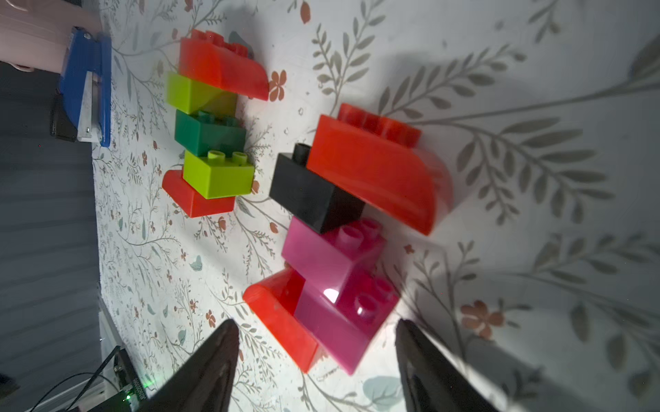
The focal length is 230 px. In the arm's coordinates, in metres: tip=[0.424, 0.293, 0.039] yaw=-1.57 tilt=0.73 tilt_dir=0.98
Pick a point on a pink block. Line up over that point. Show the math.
Pink block: at (342, 323)
Spot straight below the gripper: (321, 334)
Error right in the image ≈ 0.011 m
Error up in the image ≈ 0.009 m
Image right, in the arm's axes = (cos(yaw), sin(yaw)) = (cos(-1.57), sin(-1.57)) = (0.001, -1.000)
Image up, in the arm's axes = (-sin(yaw), cos(yaw)) = (1.000, 0.001)
Move = error right · image right + error up · image up = 0.011 · (0.001, -1.000) + 0.009 · (1.000, 0.001) = (0.009, -0.011) m
Goal = tip + move = (0.424, 0.293) + (0.009, -0.011) = (0.433, 0.282) m
Distance to move = √(0.009² + (-0.011)²) = 0.014 m
Lined up already (within 0.02 m)? 0.014 < 0.02, so yes
